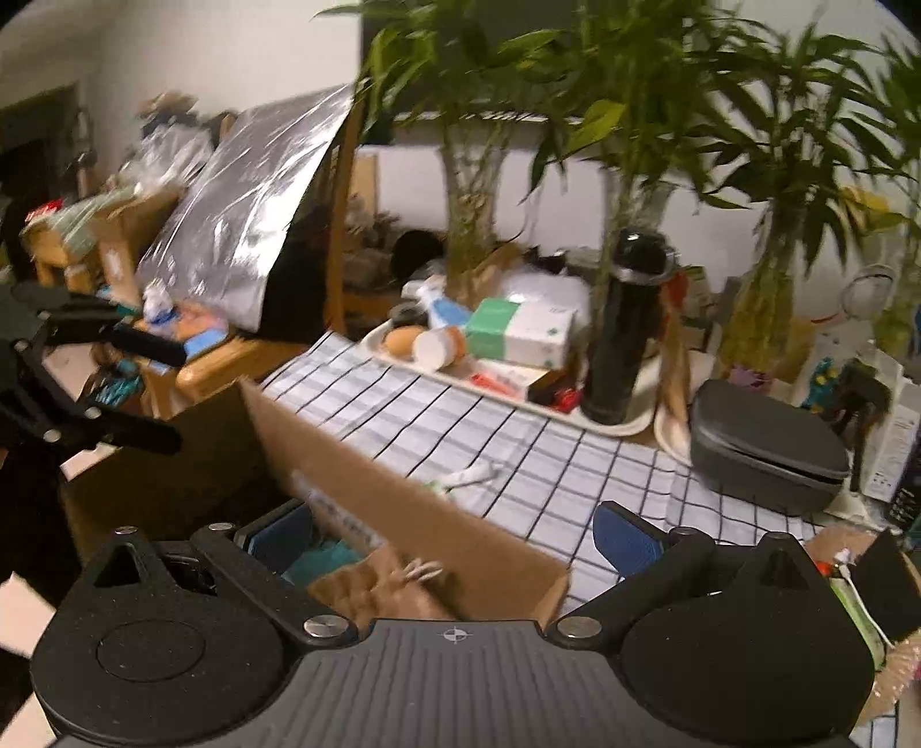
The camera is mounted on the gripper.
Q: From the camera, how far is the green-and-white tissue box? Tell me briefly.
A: Somewhere near 528 mm.
